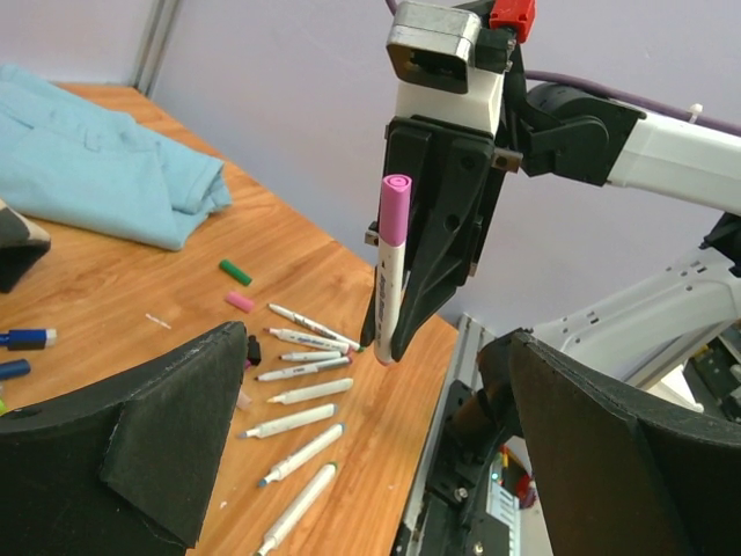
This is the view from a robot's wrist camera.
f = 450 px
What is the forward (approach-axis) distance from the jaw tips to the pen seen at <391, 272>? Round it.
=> Roughly 6 centimeters.
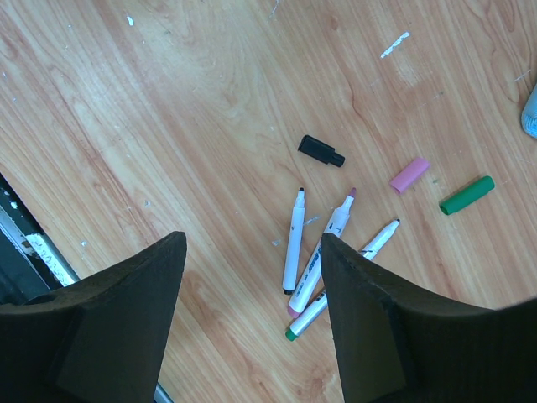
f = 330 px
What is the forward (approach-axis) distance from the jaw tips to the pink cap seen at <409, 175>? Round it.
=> Roughly 9 centimeters.
